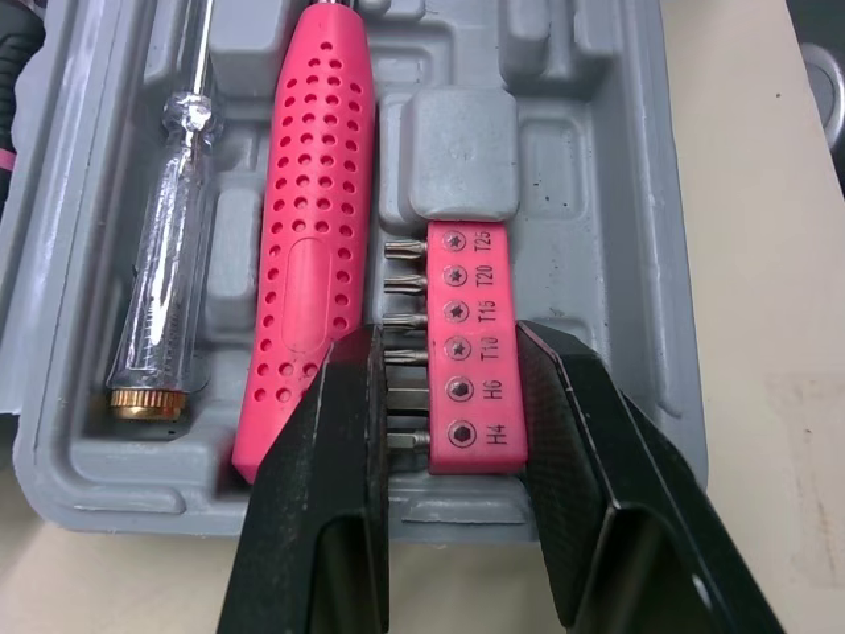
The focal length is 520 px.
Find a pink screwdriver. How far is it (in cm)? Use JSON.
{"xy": [314, 230], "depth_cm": 10.1}
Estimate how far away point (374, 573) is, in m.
0.06
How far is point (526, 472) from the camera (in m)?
0.09
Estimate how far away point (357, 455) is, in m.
0.06
